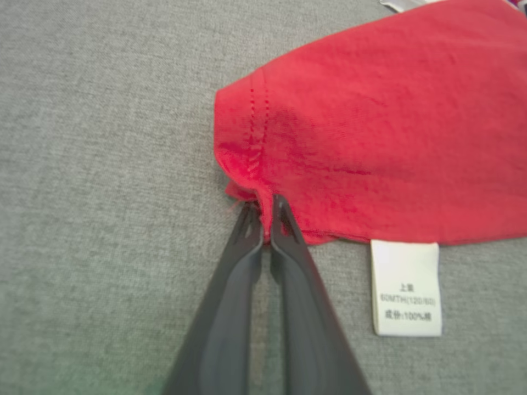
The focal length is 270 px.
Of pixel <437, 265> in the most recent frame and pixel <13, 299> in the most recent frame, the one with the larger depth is pixel <437, 265> in the most recent frame.
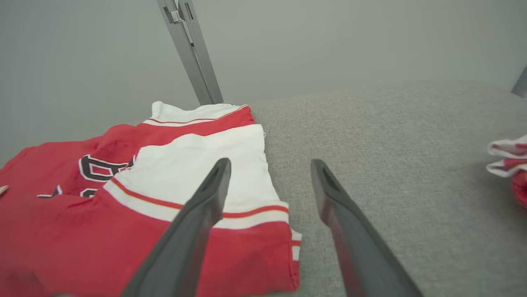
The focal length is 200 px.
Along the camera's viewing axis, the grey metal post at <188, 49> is 0.527 m out.
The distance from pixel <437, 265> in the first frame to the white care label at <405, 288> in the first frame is 0.018 m.
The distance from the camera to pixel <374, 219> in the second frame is 0.139 m.
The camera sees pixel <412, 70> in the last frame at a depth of 0.538 m.
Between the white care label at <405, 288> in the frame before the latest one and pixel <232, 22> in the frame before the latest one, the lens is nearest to the white care label at <405, 288> in the frame before the latest one.
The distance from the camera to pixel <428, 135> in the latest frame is 0.192 m.
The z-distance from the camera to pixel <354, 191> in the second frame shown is 0.158 m.
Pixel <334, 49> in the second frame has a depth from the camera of 0.515 m.
